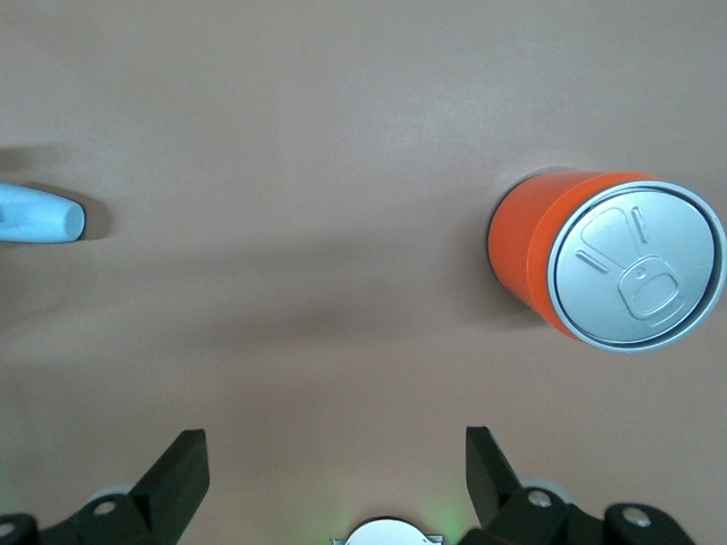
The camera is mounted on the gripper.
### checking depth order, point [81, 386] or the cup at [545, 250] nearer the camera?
cup at [545, 250]

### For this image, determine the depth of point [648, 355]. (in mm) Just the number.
629

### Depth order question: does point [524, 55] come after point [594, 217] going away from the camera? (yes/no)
Yes

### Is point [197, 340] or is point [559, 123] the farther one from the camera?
point [197, 340]

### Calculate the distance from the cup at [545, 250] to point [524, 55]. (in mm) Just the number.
290

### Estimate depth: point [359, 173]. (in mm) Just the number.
591

